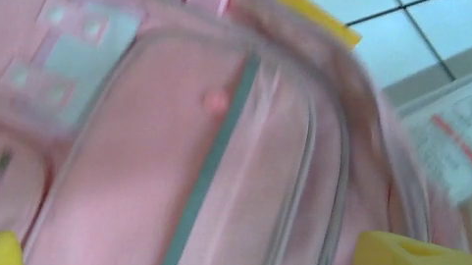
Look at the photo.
Pick whichever of the backpack at (94, 92) and the smooth grey strip at (214, 158) is closer to the fingertips. -> the smooth grey strip
